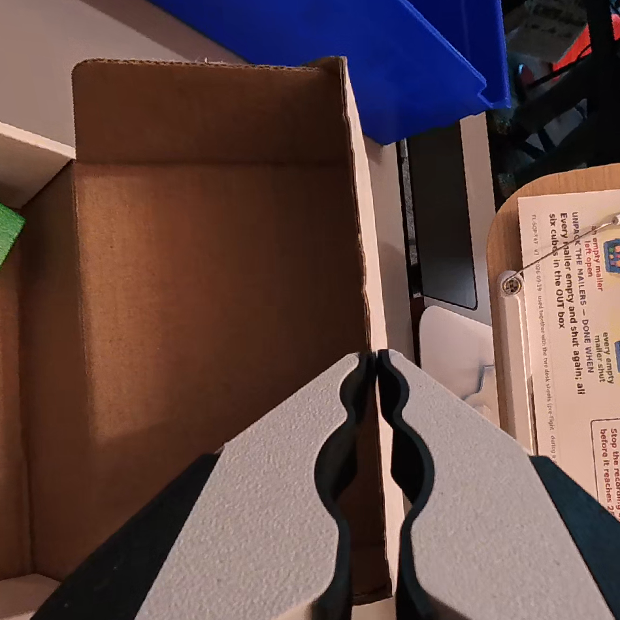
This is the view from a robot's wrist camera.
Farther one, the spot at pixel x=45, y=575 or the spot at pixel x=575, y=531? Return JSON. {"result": "spot at pixel x=45, y=575"}
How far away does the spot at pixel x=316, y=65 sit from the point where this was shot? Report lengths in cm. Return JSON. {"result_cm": 16.8}
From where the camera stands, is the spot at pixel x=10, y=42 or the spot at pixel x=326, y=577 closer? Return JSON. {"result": "spot at pixel x=326, y=577"}
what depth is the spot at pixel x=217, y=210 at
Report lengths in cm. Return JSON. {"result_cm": 19.1}
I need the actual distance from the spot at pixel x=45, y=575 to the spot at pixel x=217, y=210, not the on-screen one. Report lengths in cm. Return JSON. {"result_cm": 14.8}
